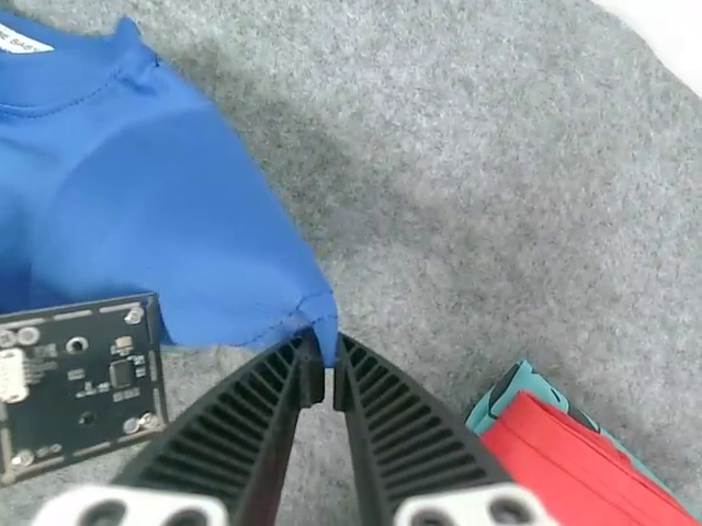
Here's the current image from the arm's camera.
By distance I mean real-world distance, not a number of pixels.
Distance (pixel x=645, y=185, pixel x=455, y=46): 6 in
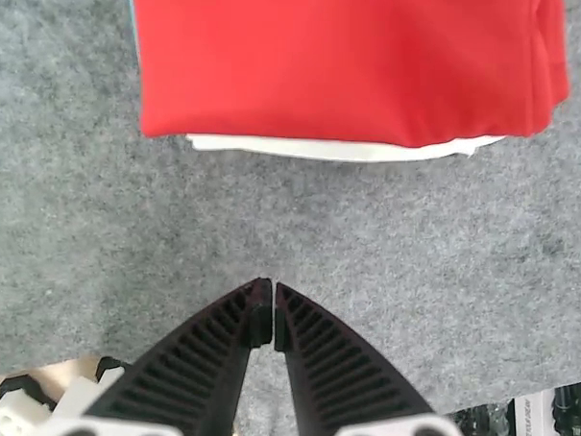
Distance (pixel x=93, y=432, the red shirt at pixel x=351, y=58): 5 in
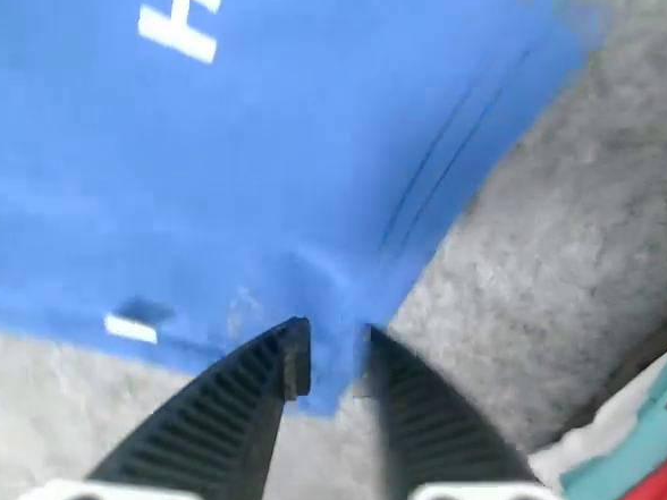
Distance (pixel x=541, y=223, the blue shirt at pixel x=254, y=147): 4 in
